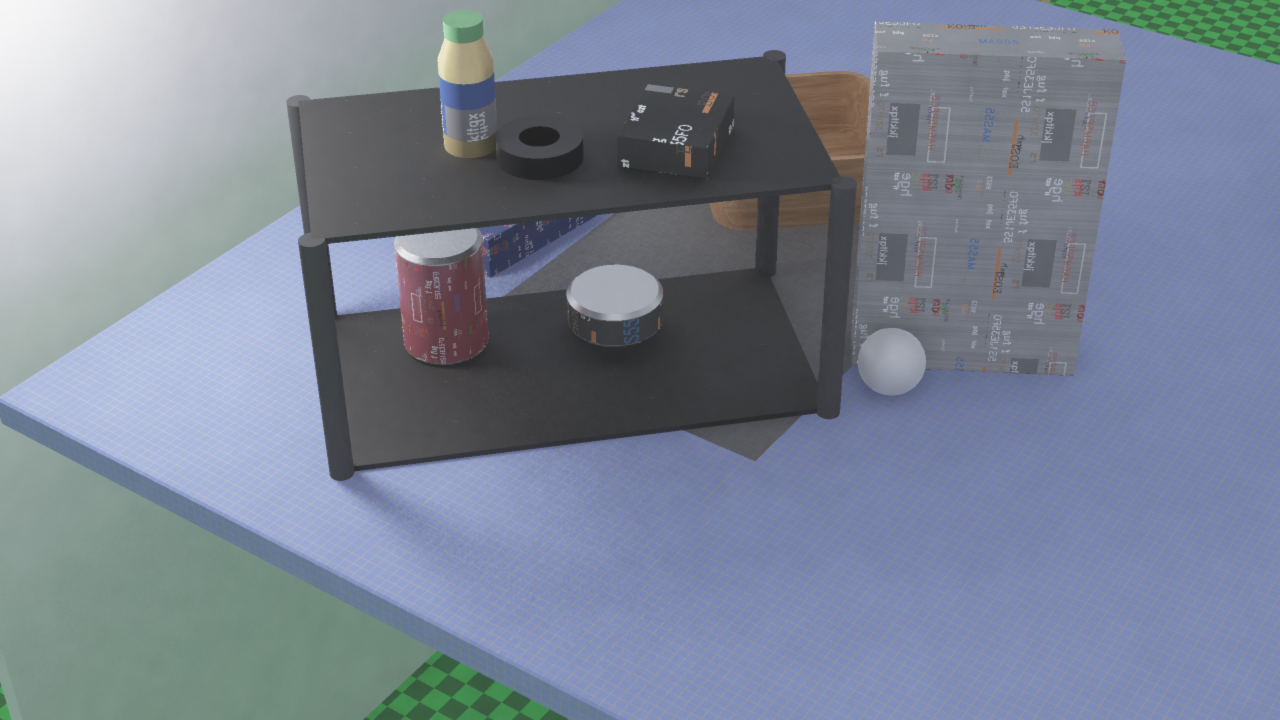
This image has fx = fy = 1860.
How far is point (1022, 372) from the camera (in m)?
1.592
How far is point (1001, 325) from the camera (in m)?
1.565
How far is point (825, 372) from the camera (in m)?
1.518
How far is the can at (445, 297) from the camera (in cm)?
155.4
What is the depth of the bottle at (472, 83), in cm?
141.2
